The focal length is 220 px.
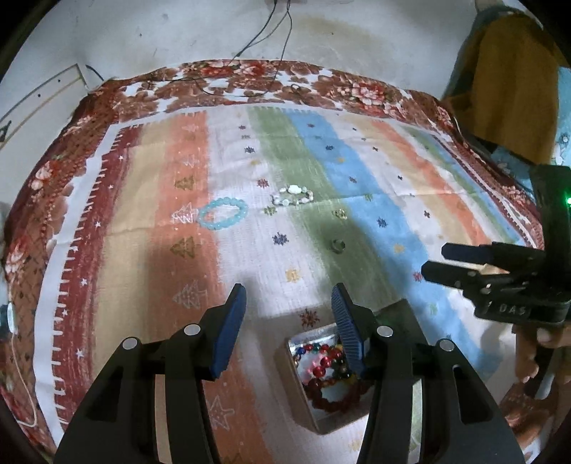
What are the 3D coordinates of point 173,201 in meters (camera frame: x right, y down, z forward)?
(-0.186, -0.056, 0.317)

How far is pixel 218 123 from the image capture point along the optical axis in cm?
48.5

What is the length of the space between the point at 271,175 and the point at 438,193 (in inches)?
17.38

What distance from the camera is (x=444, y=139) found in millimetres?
837

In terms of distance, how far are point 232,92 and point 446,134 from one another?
108.3 centimetres

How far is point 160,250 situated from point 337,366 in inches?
10.44

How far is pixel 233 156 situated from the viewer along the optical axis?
1.346ft

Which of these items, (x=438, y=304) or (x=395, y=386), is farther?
(x=438, y=304)

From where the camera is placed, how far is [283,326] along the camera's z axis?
0.235 metres

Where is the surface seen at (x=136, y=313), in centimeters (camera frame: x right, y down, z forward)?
(-18.2, 9.2, 20.3)

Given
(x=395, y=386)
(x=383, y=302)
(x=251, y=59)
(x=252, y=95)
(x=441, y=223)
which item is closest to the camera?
(x=395, y=386)

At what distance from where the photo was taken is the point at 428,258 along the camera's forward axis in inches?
13.16

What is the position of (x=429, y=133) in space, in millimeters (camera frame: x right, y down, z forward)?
(677, -496, 818)

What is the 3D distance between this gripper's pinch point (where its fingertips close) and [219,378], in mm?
140

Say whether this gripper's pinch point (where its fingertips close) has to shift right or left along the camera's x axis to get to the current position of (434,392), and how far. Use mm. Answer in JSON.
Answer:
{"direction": "right", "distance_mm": 49}

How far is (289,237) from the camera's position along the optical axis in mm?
315

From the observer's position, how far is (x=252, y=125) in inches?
19.64

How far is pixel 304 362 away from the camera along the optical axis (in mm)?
209

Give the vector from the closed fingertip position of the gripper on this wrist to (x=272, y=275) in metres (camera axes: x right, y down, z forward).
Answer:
(-0.021, 0.015, 0.142)

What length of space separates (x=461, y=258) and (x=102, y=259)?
0.453 meters

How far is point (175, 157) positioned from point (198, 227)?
19.7 centimetres

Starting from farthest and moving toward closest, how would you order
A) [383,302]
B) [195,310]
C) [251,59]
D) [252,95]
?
[251,59]
[252,95]
[383,302]
[195,310]

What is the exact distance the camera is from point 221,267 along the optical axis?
0.265 meters

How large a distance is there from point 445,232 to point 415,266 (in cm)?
16.1

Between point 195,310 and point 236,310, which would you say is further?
point 195,310

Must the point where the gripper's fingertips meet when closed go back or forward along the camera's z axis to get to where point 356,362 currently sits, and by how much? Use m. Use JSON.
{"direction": "back", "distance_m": 0.060}

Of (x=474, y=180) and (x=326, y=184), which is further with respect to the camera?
(x=474, y=180)
